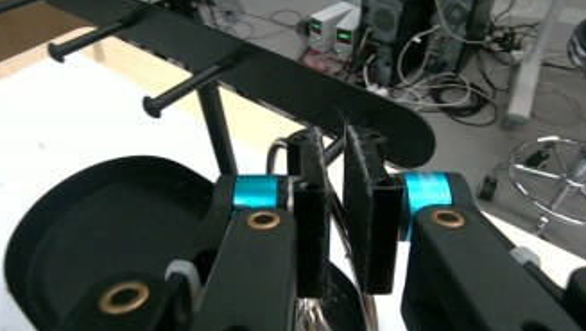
What's the 3D distance point <377, 70> to the bar near <280, 67>?
=> 1484 mm
What depth does the camera see the bar near <280, 67> at?
=> 148 mm
Pick the farther one: point <171, 38> or point <490, 65>.
=> point <490, 65>
Give me the depth of point <473, 129>.
=> 1380 mm
